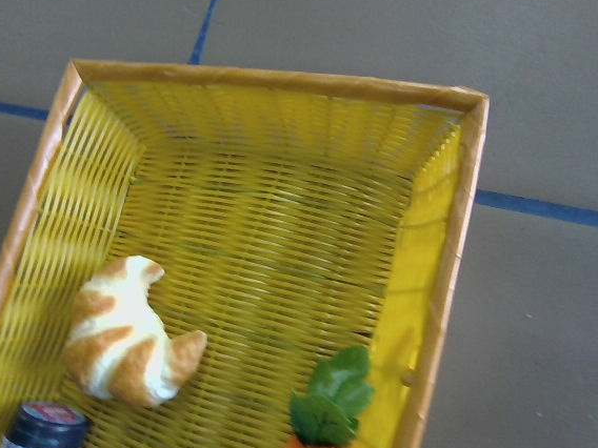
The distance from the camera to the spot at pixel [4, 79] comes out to 46.0cm.
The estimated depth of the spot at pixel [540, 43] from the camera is 33.1cm.
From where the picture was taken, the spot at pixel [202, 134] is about 36.8cm away.
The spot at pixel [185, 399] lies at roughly 33.1cm from the camera.
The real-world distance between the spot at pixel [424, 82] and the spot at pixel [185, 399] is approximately 27.7cm.
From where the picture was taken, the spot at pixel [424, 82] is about 34.8cm away.
